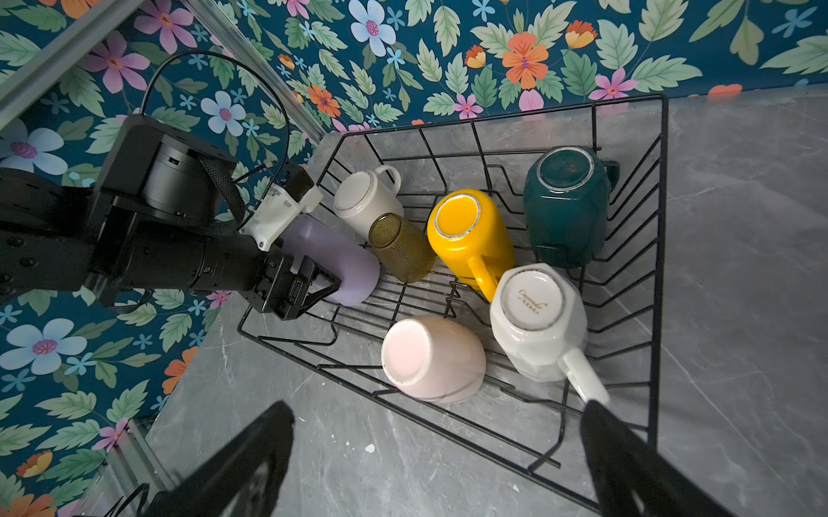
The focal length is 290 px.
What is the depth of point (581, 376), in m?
0.220
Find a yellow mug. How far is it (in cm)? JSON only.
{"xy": [468, 232], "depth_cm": 28.5}
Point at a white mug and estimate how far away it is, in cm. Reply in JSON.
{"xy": [537, 322], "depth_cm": 21.0}
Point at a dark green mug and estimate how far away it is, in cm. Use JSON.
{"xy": [567, 200], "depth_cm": 24.6}
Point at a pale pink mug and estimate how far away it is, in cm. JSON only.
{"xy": [429, 357], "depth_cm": 24.4}
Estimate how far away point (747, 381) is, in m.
0.247
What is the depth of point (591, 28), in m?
0.371
